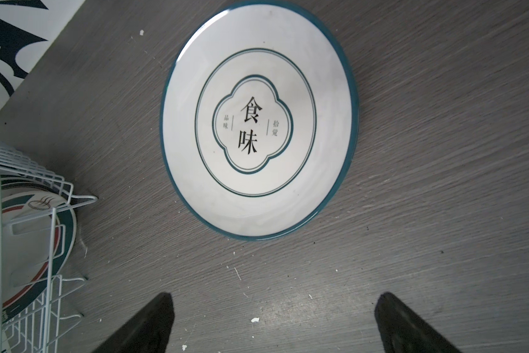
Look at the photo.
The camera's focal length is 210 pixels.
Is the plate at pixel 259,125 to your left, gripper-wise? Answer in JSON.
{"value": true}
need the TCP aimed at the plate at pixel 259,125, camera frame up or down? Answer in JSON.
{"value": "up"}
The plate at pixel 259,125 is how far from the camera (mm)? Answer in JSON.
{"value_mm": 216}
